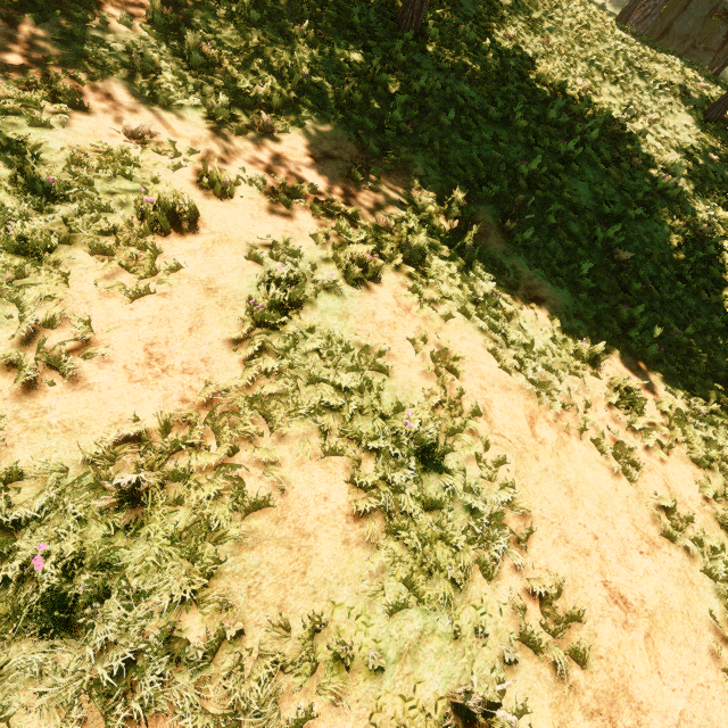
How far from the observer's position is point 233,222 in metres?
5.05

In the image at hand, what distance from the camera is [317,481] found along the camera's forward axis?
346 cm

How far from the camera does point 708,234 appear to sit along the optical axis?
31.9 feet

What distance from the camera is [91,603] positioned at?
2.54 m

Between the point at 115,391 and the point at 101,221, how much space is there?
2.38 m

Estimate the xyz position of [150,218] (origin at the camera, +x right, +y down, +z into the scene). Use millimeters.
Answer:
(-2582, -1756, 4406)

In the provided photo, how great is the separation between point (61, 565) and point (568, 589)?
14.8 feet

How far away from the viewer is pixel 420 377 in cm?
459

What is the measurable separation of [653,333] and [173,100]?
9.66 metres

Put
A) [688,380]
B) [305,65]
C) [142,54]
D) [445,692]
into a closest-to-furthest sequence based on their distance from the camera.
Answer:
[445,692]
[142,54]
[688,380]
[305,65]

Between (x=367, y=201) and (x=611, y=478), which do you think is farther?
(x=367, y=201)

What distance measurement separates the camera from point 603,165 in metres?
9.25

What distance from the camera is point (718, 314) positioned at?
8.63m

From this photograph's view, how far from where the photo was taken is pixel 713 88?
1345 centimetres

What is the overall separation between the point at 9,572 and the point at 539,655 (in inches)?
168

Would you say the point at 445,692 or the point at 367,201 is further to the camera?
the point at 367,201

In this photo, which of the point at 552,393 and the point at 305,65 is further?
the point at 305,65

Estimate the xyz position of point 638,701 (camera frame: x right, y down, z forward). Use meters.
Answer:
(2.59, 3.18, 3.44)

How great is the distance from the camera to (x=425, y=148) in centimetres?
805

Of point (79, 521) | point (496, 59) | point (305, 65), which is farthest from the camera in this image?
point (496, 59)

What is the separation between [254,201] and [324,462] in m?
4.12

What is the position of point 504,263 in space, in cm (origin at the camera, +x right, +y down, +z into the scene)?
(275, -197, 714)

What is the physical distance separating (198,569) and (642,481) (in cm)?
560
